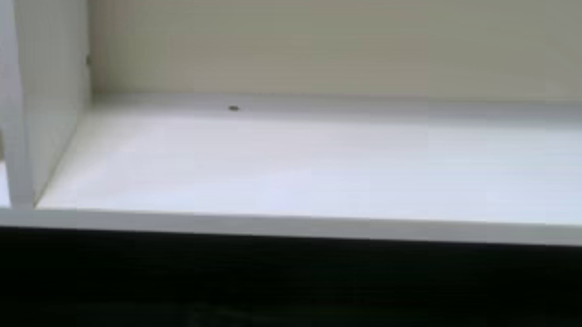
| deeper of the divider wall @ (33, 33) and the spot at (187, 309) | the spot at (187, 309) |
